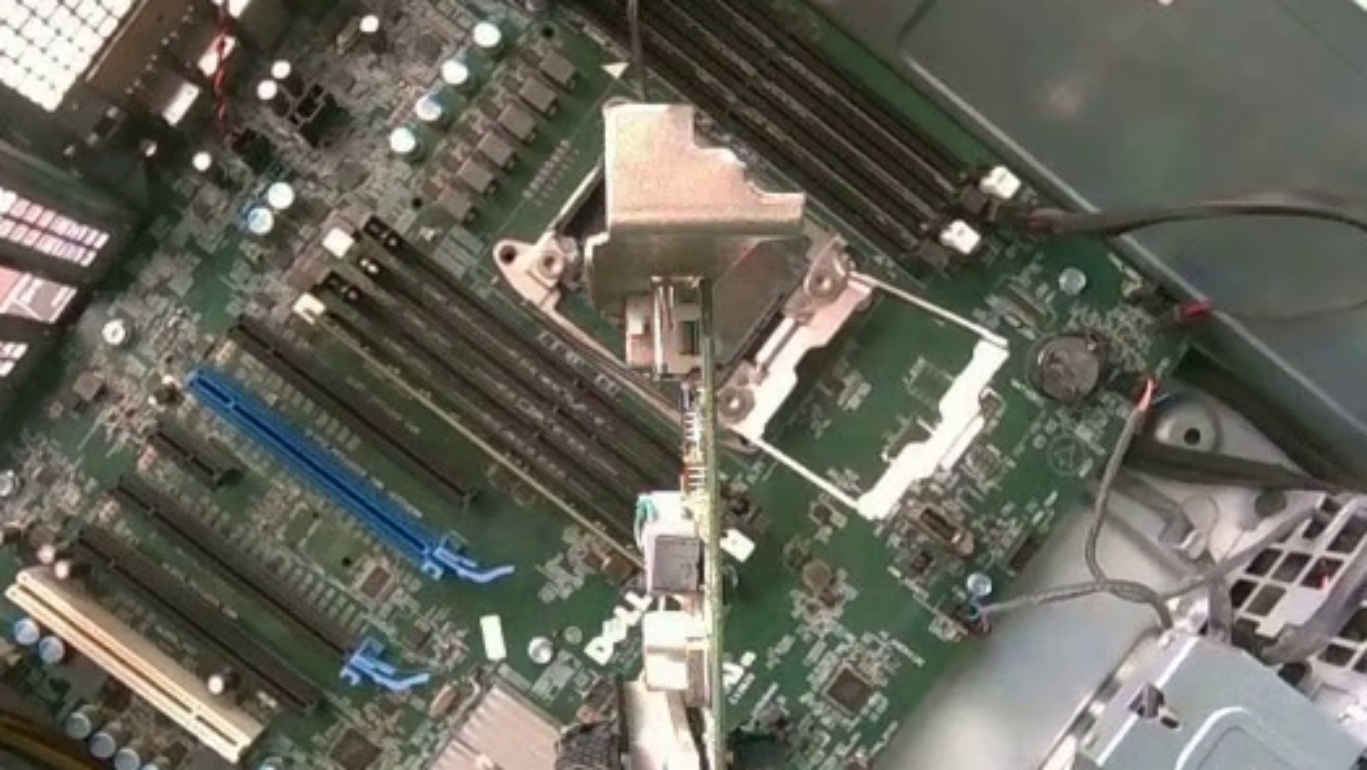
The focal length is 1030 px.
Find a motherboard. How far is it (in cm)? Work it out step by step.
Location: (298, 546)
Opposite edges: (169, 192), (934, 682)
Size in the image = √((934 − 169)² + (682 − 192)²) = 908 px
Physical size ≈ 28.6 cm
Distance from the camera = focal length × physical size ÷ size in the image = 1030 × 28.6 ÷ 908 = 32.4 cm
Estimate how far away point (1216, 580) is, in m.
0.334
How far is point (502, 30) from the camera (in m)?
0.316
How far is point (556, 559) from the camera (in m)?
0.323
